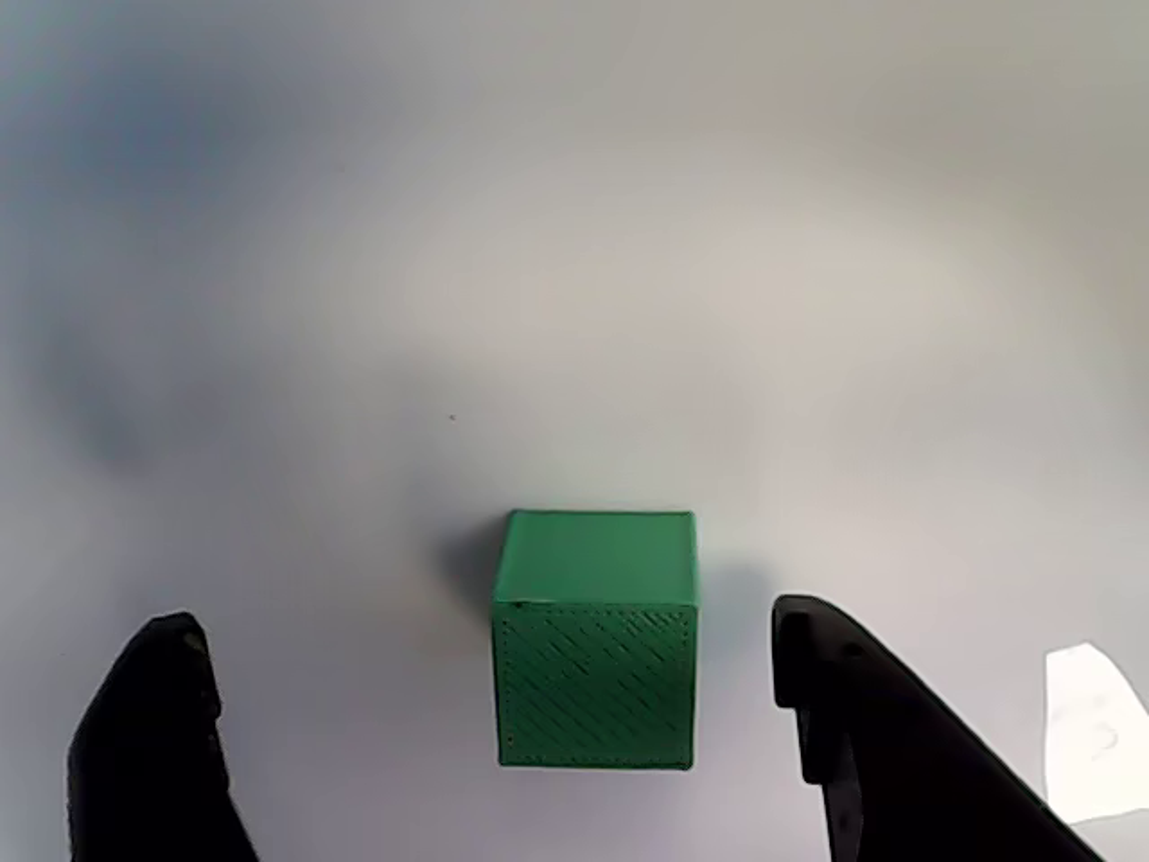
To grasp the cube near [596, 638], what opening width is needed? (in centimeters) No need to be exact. 2 centimeters
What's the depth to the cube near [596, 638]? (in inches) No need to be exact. 4 inches
